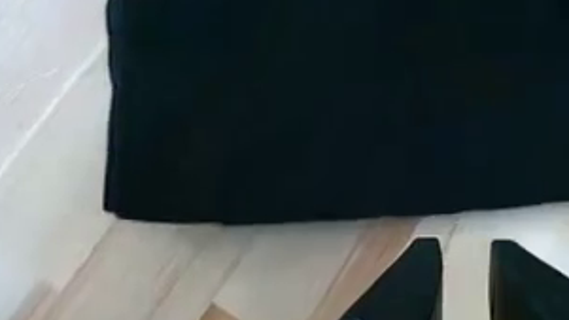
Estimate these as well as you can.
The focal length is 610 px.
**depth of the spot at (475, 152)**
Around 22.1cm.

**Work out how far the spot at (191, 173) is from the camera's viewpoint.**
Around 22.2cm.

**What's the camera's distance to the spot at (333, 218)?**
That's 22.2cm.

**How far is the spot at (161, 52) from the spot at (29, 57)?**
I get 5.6cm.

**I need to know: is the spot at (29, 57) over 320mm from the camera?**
no

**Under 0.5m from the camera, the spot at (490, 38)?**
yes

